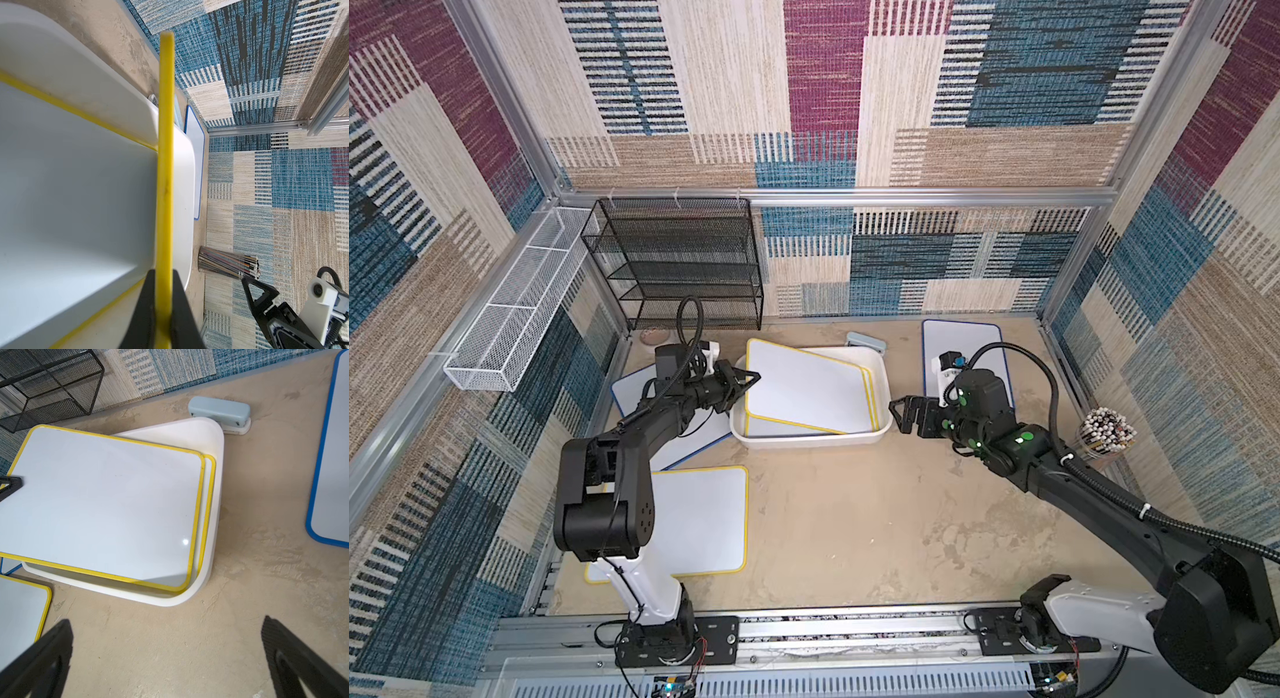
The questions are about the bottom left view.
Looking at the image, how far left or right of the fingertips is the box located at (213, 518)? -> With respect to the gripper tips, the lateral displacement of the box located at (213, 518) is 5.0 cm right.
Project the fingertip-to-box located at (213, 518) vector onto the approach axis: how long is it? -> To be level with the box located at (213, 518), the gripper must still advance 14.5 cm.
